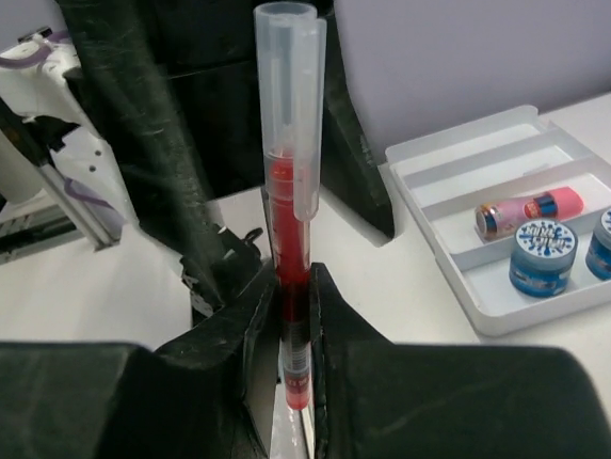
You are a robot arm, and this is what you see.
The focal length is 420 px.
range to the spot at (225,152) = 7 inches
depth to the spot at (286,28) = 3 inches
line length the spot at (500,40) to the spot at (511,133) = 6 inches
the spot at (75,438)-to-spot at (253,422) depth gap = 2 inches
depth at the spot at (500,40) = 27 inches
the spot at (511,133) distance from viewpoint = 28 inches
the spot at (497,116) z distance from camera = 28 inches
